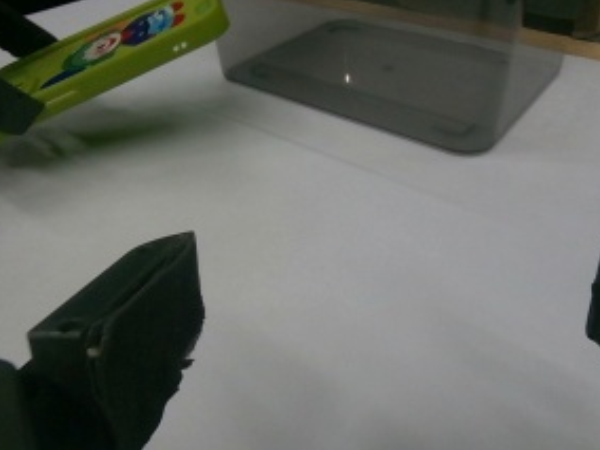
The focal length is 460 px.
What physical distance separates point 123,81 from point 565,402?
0.252 meters

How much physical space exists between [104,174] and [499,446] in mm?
248

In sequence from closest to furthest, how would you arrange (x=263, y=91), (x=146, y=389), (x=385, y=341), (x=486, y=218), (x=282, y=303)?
(x=146, y=389)
(x=385, y=341)
(x=282, y=303)
(x=486, y=218)
(x=263, y=91)

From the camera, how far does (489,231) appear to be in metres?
0.213

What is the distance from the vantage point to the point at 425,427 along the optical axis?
0.147m

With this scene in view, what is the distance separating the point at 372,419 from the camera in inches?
5.96

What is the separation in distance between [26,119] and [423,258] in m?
0.211

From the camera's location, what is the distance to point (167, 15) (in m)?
0.272

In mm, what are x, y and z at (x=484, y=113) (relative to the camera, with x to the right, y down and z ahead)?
(101, -61, 243)

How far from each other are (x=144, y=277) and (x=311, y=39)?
0.812 ft

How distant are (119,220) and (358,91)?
156 millimetres

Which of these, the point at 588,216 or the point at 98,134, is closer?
the point at 588,216

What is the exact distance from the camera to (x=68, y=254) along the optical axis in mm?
231

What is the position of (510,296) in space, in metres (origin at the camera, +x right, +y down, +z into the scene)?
(0.087, 0.030, 0.182)

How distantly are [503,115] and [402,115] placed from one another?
2.29 inches

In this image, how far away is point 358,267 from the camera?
204 millimetres

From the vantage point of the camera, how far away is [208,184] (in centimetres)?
26.4

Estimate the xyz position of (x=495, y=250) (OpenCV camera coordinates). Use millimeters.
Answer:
(90, 12, 203)

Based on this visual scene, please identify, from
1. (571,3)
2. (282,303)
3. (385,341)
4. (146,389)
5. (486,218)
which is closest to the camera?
(146,389)

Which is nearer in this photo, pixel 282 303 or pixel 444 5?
pixel 282 303

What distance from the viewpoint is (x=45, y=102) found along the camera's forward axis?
25.3cm

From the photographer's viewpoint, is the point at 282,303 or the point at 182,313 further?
the point at 282,303

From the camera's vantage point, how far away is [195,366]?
175 mm
